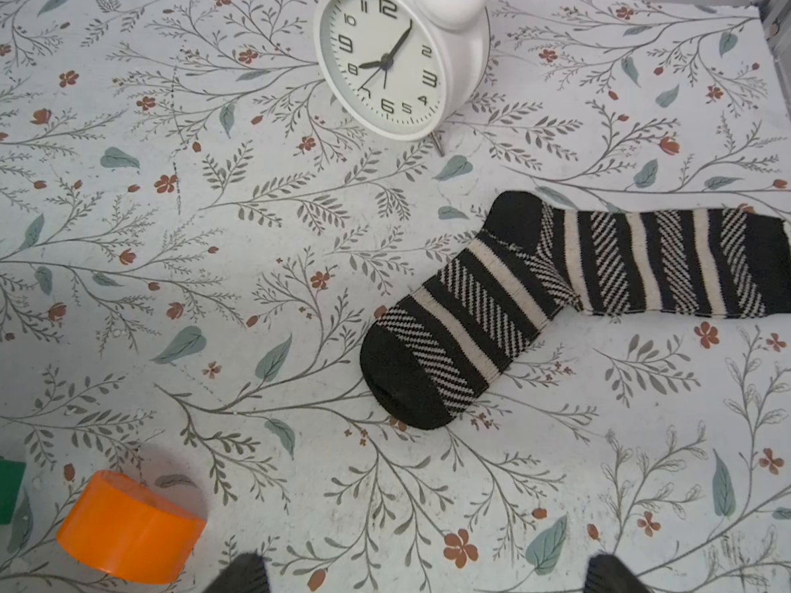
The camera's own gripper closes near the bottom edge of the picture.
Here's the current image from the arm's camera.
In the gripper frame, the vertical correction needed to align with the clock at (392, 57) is 11 centimeters up.
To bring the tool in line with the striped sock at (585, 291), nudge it right.
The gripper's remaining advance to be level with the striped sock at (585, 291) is 22 centimeters.
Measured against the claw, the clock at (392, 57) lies left.
